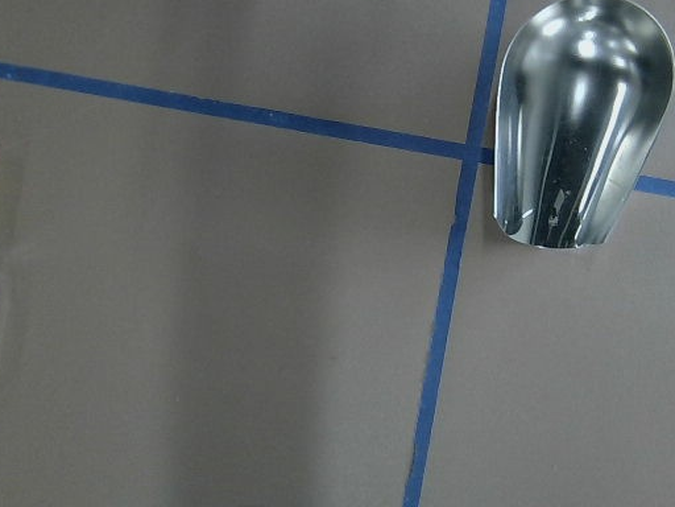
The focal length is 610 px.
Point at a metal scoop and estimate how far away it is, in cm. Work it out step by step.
Pixel: (588, 70)
Edge pixels: (518, 33), (671, 90)
Size in pixels = √((671 − 518)² + (90 − 33)²) = 163 px
Real size ≈ 9.0 cm
Depth = focal length × real size ÷ size in pixels = 610 × 9.0 ÷ 163 = 33.7 cm
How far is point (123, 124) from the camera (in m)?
0.37
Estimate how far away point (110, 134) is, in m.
0.37
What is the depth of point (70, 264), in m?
0.37
